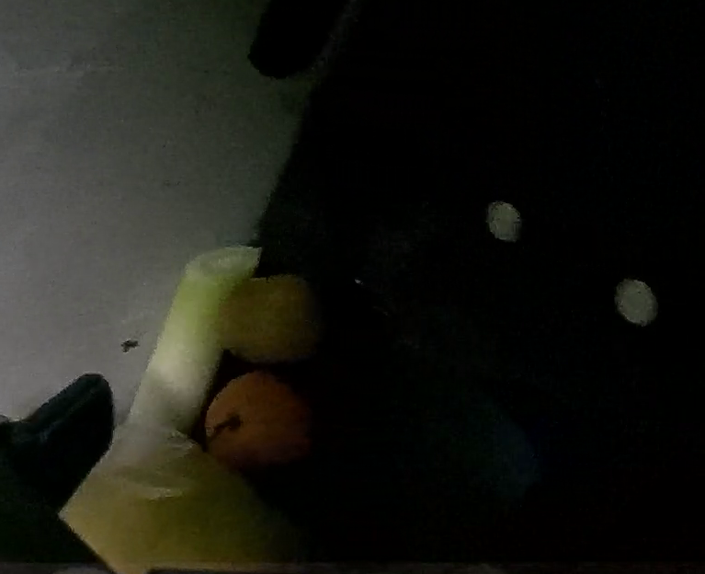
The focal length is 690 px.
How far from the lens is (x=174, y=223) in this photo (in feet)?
0.65

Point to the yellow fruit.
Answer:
(275, 315)

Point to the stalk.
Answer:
[187,338]

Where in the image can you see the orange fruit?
(259,416)

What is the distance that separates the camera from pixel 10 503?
75mm

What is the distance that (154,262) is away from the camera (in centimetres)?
19.8

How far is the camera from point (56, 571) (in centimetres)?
6.0

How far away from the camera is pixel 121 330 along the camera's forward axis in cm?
19.9

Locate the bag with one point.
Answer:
(172,513)
